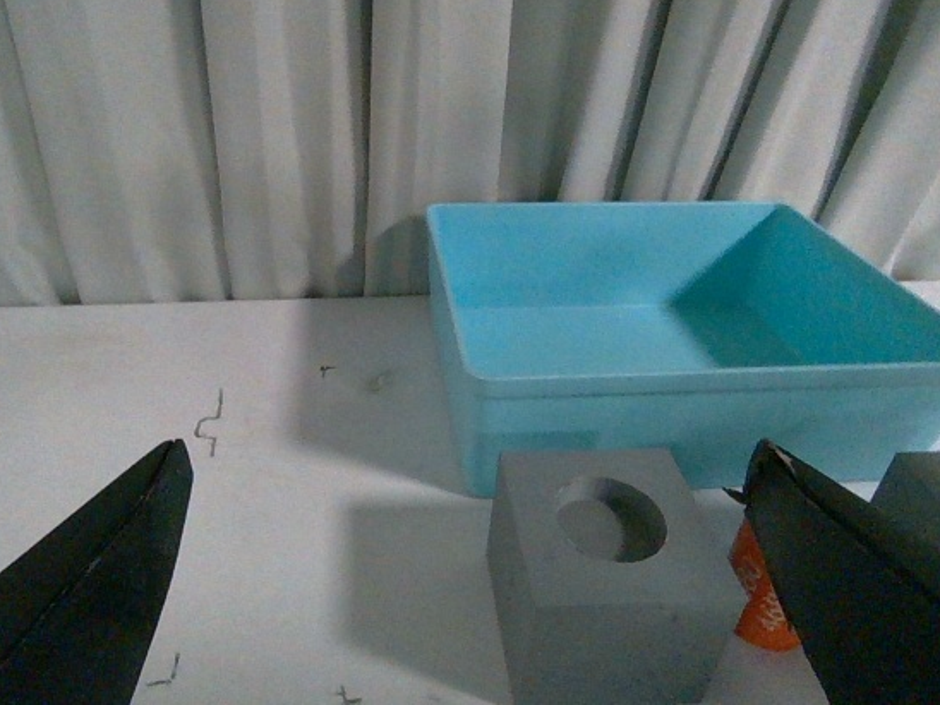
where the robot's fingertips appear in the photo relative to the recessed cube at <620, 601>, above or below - Above.
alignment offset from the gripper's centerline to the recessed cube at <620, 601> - 8.5cm to the right; 17.6cm down.
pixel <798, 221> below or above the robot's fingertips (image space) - Above.
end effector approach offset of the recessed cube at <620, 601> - 10.4cm.
